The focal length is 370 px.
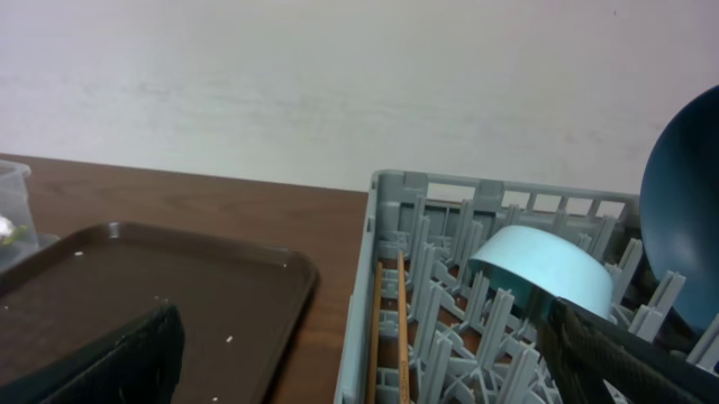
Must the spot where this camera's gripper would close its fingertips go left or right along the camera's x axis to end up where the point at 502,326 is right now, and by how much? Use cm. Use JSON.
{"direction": "right", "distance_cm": 11.2}

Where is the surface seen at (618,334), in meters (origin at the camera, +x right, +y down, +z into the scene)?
(0.053, 0.027, 0.072)

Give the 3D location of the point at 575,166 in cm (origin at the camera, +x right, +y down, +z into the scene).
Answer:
(35.2, -5.3, 58.1)

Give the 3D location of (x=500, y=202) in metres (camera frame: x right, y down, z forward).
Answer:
(0.181, 0.003, 0.455)

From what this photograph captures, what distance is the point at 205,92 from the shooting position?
1.934ft

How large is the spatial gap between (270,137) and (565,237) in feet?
1.498

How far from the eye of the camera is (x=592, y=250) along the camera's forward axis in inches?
16.90

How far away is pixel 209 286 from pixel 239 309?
0.170 feet

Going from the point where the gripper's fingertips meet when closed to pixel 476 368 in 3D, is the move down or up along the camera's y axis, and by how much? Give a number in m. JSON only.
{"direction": "down", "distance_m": 0.103}

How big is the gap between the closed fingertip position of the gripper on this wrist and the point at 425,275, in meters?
0.244

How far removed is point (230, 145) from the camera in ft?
2.036

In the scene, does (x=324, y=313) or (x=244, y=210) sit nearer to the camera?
(x=324, y=313)

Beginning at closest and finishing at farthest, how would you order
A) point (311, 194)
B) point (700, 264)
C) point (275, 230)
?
point (700, 264)
point (275, 230)
point (311, 194)

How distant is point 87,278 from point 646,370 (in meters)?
0.460

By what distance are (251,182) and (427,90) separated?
0.332m

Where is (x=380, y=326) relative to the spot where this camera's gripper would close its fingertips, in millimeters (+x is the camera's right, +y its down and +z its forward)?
(22, 80, 236)

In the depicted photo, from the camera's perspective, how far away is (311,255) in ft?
1.485

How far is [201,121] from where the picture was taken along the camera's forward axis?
1.998 feet

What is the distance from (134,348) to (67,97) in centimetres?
72.9

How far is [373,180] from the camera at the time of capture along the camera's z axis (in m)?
0.431

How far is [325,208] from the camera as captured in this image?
0.569m

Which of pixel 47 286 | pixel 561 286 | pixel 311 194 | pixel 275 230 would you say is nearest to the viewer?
pixel 561 286

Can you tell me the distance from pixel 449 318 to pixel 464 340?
3.0 cm

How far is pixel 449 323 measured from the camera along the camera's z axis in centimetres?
35.6

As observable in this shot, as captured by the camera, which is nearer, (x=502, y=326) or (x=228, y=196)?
(x=502, y=326)

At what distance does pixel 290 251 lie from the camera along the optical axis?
43.0 cm

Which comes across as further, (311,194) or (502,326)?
(311,194)
